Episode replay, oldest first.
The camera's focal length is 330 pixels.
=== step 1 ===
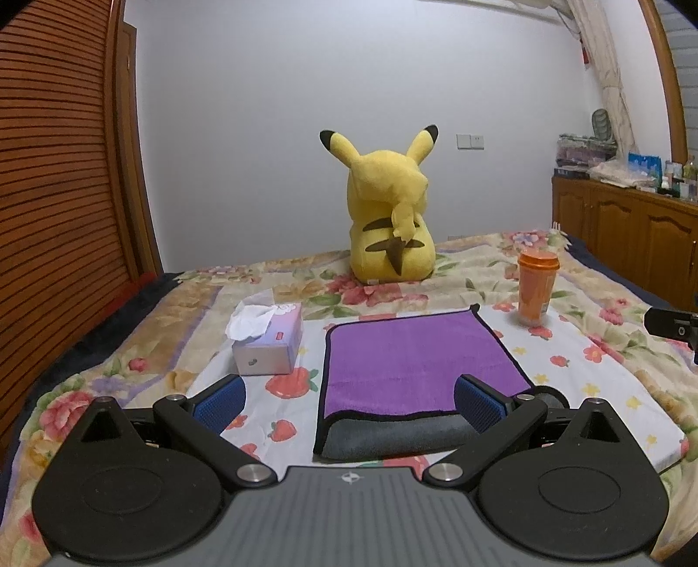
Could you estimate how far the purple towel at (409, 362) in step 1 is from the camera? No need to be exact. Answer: Roughly 19 inches.
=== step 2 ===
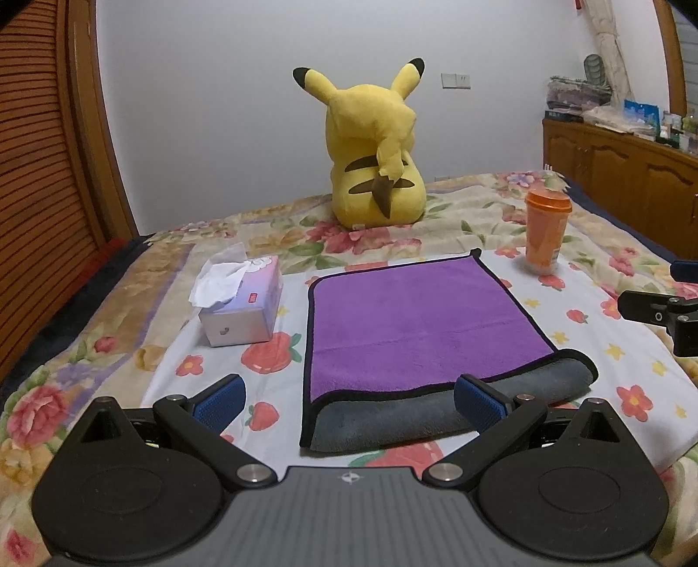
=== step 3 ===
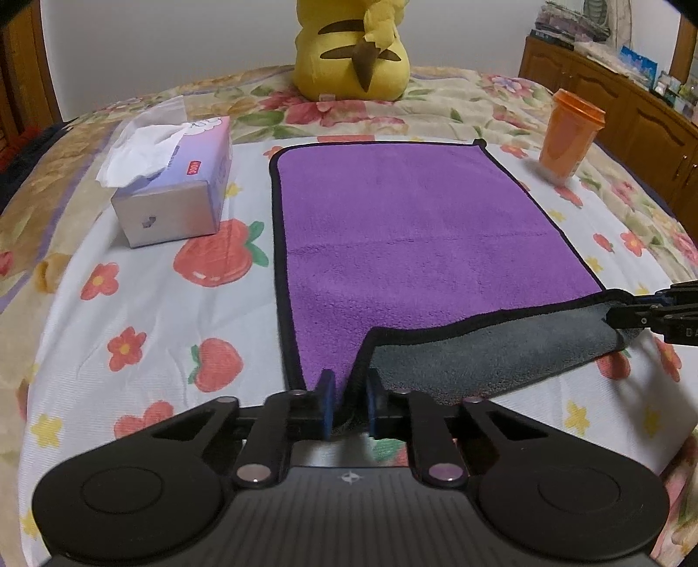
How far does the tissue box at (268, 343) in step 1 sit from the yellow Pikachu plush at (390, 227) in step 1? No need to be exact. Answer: Roughly 19 inches.
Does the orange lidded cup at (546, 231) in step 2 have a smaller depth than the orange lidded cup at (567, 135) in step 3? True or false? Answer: False.
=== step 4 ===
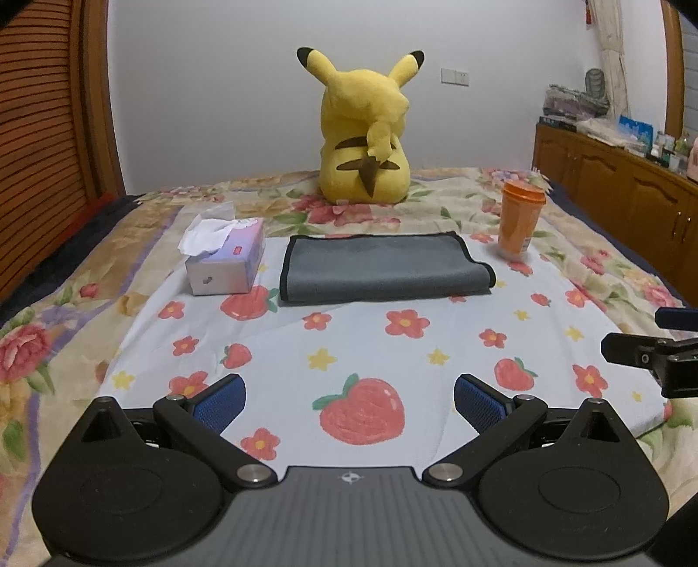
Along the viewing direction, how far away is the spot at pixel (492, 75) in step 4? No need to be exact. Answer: Roughly 55 inches.
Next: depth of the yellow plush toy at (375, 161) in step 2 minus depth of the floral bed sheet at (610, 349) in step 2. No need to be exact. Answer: Roughly 15 inches.
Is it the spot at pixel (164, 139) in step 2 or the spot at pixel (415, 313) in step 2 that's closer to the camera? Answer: The spot at pixel (415, 313) in step 2.
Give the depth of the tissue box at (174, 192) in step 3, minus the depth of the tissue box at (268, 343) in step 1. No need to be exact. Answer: -10 inches.
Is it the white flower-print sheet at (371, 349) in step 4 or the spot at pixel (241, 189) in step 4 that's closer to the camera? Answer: The white flower-print sheet at (371, 349) in step 4.
